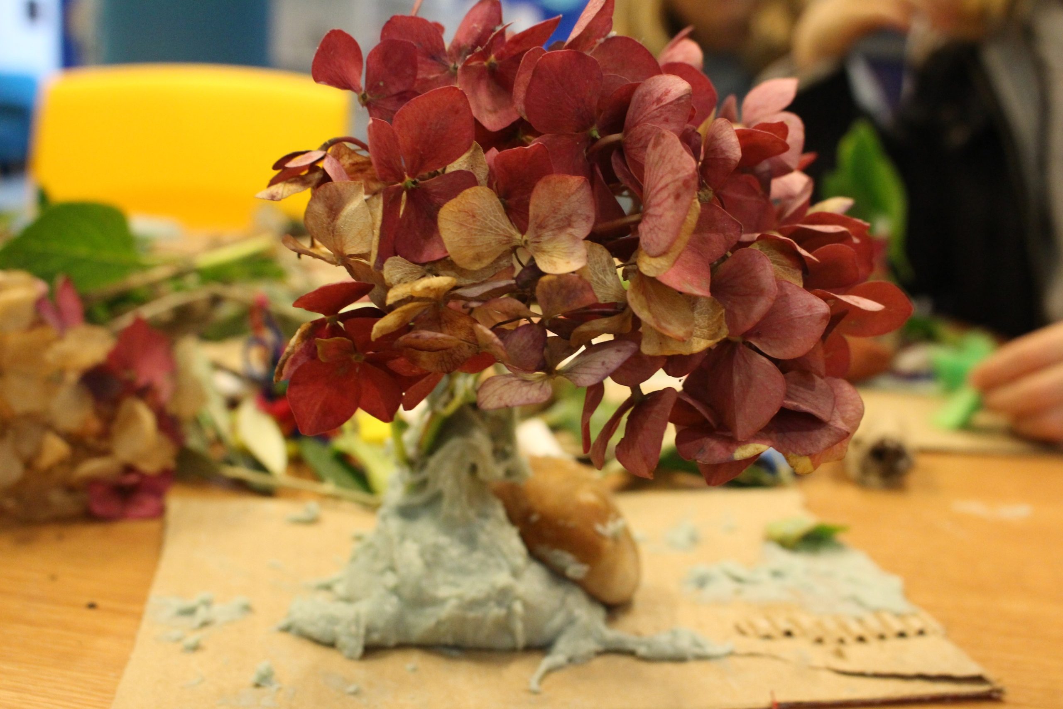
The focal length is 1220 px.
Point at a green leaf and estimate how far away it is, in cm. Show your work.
Pixel: (873, 189)
Edge pixels: (849, 130), (909, 278)
Apparent size = sqrt((909 - 849)**2 + (278 - 130)**2) = 160 px
True size ~ 8.2 cm
Depth = focal length * true size / apparent size = 1220 * 8.2 / 160 = 62.5 cm
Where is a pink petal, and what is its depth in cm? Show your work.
Pixel: (665, 192)
Edge pixels: (657, 255), (673, 134)
Apparent size = sqrt((673 - 657)**2 + (255 - 134)**2) = 122 px
True size ~ 2.8 cm
Depth = focal length * true size / apparent size = 1220 * 2.8 / 122 = 28.0 cm
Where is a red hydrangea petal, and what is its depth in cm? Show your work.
Pixel: (645, 433)
Edge pixels: (630, 472), (662, 389)
Apparent size = sqrt((662 - 630)**2 + (472 - 389)**2) = 89 px
True size ~ 2.1 cm
Depth = focal length * true size / apparent size = 1220 * 2.1 / 89 = 28.8 cm
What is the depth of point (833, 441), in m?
0.289
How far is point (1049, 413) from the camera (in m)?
0.527
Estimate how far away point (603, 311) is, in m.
0.297
